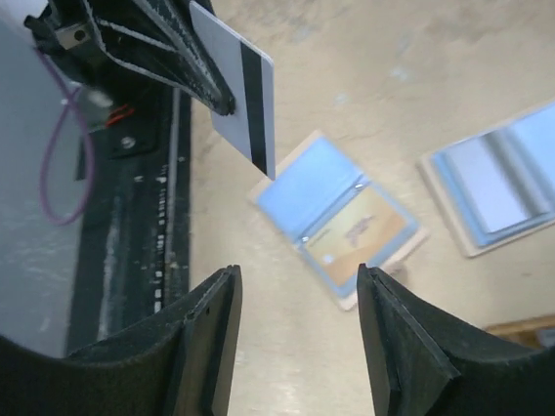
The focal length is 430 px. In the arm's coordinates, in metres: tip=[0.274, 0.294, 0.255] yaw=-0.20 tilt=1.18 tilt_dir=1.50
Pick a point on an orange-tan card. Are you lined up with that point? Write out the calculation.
Orange-tan card: pixel (338, 218)
Where the gripper would land, going straight down: (388, 341)
Error right in the image ≈ -0.037 m
Error up in the image ≈ 0.114 m
Image right, in the arm's axes = (cos(yaw), sin(yaw)) = (cos(-0.20), sin(-0.20)) = (0.980, -0.199)
Image up, in the arm's axes = (-sin(yaw), cos(yaw)) = (0.199, 0.980)
Move = error right * image right + error up * image up = -0.037 * (0.980, -0.199) + 0.114 * (0.199, 0.980) = (-0.014, 0.119) m
New position = tip + move = (0.274, 0.294) + (-0.014, 0.119) = (0.260, 0.413) m
Distance to move = sqrt((-0.014)^2 + 0.119^2) = 0.120 m
Lined up (within 0.02 m)? 0.120 >= 0.02, so no
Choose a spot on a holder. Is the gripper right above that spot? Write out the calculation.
Holder: pixel (311, 185)
Where the gripper would land, going straight down: (388, 341)
Error right in the image ≈ -0.063 m
Error up in the image ≈ 0.151 m
Image right, in the arm's axes = (cos(yaw), sin(yaw)) = (cos(-0.20), sin(-0.20)) = (0.980, -0.199)
Image up, in the arm's axes = (-sin(yaw), cos(yaw)) = (0.199, 0.980)
Move = error right * image right + error up * image up = -0.063 * (0.980, -0.199) + 0.151 * (0.199, 0.980) = (-0.032, 0.161) m
New position = tip + move = (0.274, 0.294) + (-0.032, 0.161) = (0.242, 0.455) m
Distance to move = sqrt((-0.032)^2 + 0.161^2) = 0.164 m
Lined up (within 0.02 m)? 0.164 >= 0.02, so no
